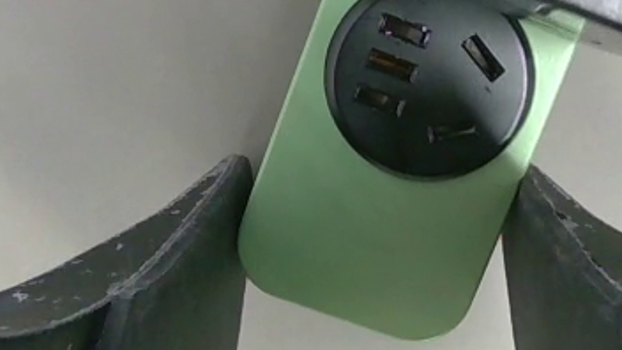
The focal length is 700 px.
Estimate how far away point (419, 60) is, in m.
0.120
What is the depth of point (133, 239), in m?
0.097
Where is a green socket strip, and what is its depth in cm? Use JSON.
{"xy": [359, 243], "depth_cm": 12.6}
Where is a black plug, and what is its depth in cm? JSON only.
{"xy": [430, 73], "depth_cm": 12.1}
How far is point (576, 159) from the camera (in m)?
0.157
